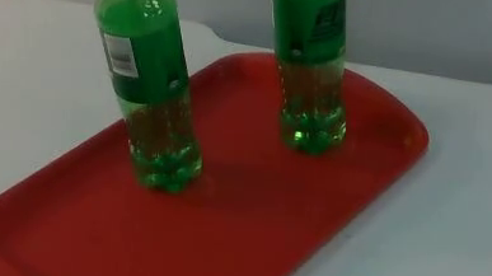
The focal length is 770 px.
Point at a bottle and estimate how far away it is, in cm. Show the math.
Position in the image: (135, 8)
Edge pixels: (106, 54), (181, 41)
Span in pixels = √((181 - 106)² + (54 - 41)²) = 76 px
Actual span ≈ 5.8 cm
Depth = focal length · actual span / span in pixels = 770 · 5.8 / 76 = 58.8 cm
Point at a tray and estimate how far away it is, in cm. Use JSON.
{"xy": [141, 275], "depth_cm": 60.8}
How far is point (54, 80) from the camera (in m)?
0.84
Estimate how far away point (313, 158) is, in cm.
70.2
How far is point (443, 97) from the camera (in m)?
0.77
